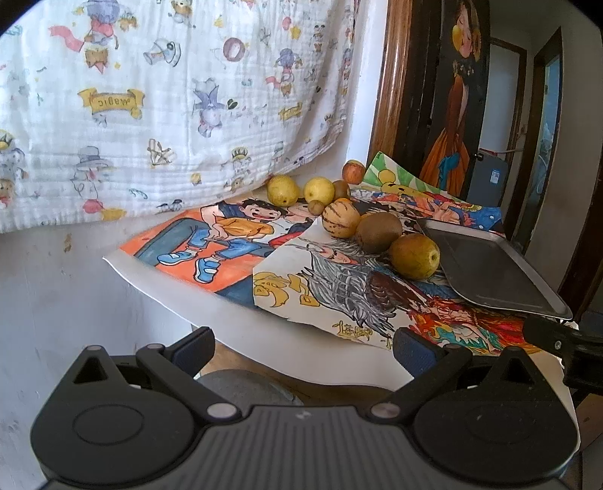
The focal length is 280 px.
**Is the width of the striped melon smaller than 10cm? True or false?**
true

**Where the tray at pixel (490, 264) is the reference, is the striped melon right or left of it in the photo?**
left

**For the striped melon to reach the apple, which depth direction relative to the camera is needed: farther or closer?**
farther

**In this wrist-camera image, is the apple farther from the camera than the tray at pixel (490, 264) or closer to it?**
farther

**The apple won't move. To reach it, does the pear go up or down in the image?**
up

**What is the camera-frame offset (left/right, up/down, forward/back) of the kiwi at pixel (379, 232) relative to the pear at pixel (413, 255)?**
2.6cm left, 3.0cm up and 4.8cm forward

